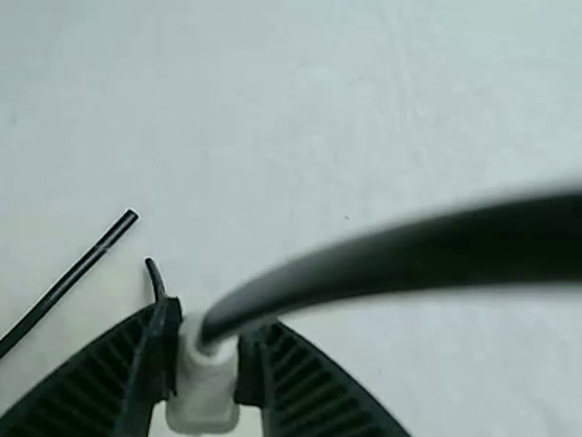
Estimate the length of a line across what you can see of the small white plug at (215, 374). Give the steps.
Real size ≈ 1.2 cm
Edges: (176, 374), (237, 374)
Apparent size = 237 - 176 = 61 px
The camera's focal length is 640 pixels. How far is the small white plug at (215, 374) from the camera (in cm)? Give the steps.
Distance = focal length * real size / apparent size = 640 * 1.2 / 61 = 12.6 cm
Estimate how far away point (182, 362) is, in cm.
12.2
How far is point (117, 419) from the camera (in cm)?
9.8
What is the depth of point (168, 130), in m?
0.28
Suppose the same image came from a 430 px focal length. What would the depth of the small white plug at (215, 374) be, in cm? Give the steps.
Distance = focal length * real size / apparent size = 430 * 1.2 / 61 = 8.5 cm
